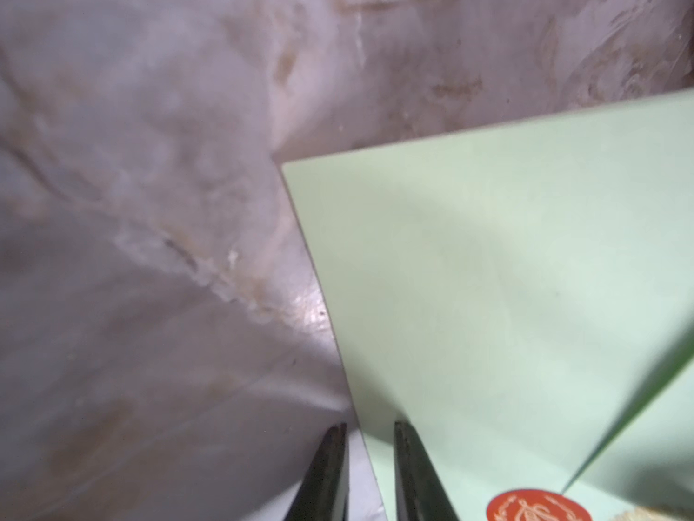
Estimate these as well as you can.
Question: Suppose the red seal and the light green envelope traded spots. Would the red seal then be farther from the camera than the light green envelope?
Answer: no

Question: If the picture were flipped upside down, would the light green envelope be below the red seal?
Answer: yes

Question: To group a napkin with the red seal, which side of the photo, left or right, should it be placed on?
Answer: right

